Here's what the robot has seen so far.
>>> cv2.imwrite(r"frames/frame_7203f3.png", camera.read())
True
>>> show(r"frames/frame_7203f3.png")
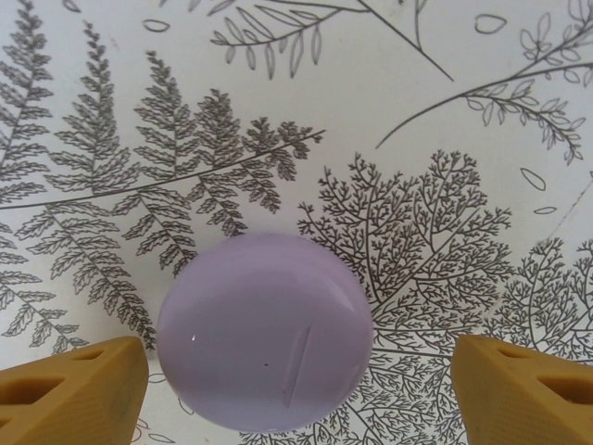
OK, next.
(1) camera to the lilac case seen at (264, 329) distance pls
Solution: Approximately 3.0 in.
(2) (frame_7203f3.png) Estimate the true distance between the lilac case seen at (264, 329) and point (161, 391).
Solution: Approximately 1.9 in.
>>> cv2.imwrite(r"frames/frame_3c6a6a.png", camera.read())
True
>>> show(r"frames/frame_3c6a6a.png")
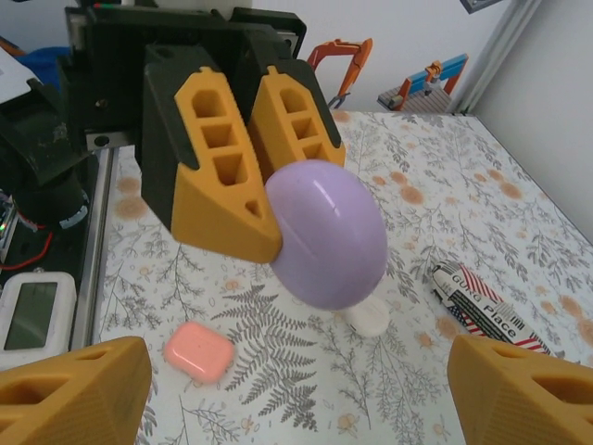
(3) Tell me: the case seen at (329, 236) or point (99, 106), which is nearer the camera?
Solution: The case seen at (329, 236).
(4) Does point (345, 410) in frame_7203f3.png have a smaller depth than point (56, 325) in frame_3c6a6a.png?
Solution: Yes.
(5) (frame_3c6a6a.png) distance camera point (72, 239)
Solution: Approximately 15.6 in.
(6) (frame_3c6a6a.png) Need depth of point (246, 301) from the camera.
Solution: Approximately 15.7 in.
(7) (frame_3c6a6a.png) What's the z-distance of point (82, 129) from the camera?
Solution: Approximately 5.6 in.
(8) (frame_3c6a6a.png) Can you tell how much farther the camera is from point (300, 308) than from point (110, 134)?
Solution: Approximately 10.1 in.
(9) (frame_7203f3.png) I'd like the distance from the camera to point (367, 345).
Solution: Approximately 3.3 in.
